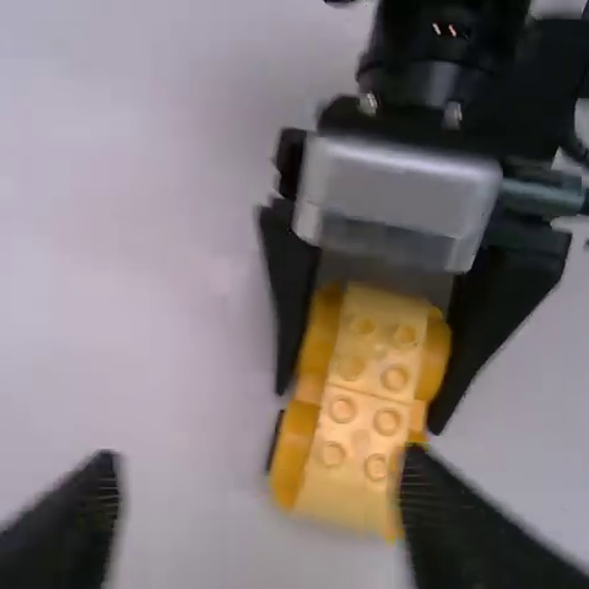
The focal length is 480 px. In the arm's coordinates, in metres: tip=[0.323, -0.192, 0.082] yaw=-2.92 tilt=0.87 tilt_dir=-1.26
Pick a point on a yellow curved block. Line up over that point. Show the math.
Yellow curved block: pixel (374, 355)
Going straight down, the gripper lands at: (287, 489)
Error right in the picture ≈ 0.035 m
Error up in the picture ≈ 0.045 m
Picture right, in the arm's axes = (cos(yaw), sin(yaw)) = (cos(-2.92), sin(-2.92)) = (-0.976, -0.220)
Picture up, in the arm's axes = (-sin(yaw), cos(yaw)) = (0.220, -0.976)
Move = error right × picture right + error up × picture up = 0.035 × (-0.976, -0.220) + 0.045 × (0.220, -0.976) = (-0.024, -0.052) m
Goal = tip + move = (0.323, -0.192) + (-0.024, -0.052) = (0.299, -0.244) m
Length of the move = √((-0.024)² + (-0.052)²) = 0.057 m
Lined up to begin with (within 0.02 m)? 0.057 ≥ 0.02, so no
